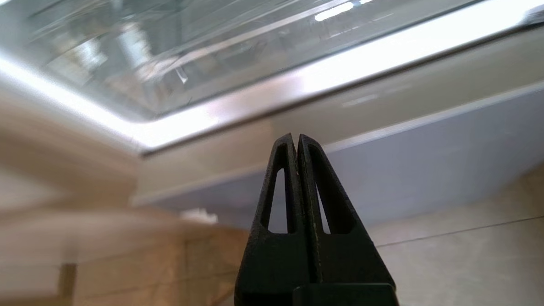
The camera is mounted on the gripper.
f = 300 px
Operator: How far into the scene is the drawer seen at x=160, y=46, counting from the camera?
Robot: The estimated depth of the drawer seen at x=160, y=46 from the camera is 11.7 in.
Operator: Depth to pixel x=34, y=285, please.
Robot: In this image, the depth of pixel x=34, y=285 is roughly 48.1 in.
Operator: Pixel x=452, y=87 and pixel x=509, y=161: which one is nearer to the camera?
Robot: Between pixel x=452, y=87 and pixel x=509, y=161, the one more in the foreground is pixel x=452, y=87.
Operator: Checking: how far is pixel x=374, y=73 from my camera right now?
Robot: Pixel x=374, y=73 has a depth from the camera of 12.8 in.
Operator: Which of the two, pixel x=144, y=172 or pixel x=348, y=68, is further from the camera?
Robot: Out of pixel x=144, y=172 and pixel x=348, y=68, the one further from the camera is pixel x=144, y=172.
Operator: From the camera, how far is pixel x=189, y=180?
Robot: Pixel x=189, y=180 lies at roughly 14.5 in from the camera.
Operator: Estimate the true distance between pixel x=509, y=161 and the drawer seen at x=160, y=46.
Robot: From pixel x=509, y=161 to the drawer seen at x=160, y=46 it is 24.0 in.
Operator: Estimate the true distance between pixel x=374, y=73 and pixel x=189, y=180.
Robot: Taking depth into account, pixel x=374, y=73 and pixel x=189, y=180 are 9.9 in apart.
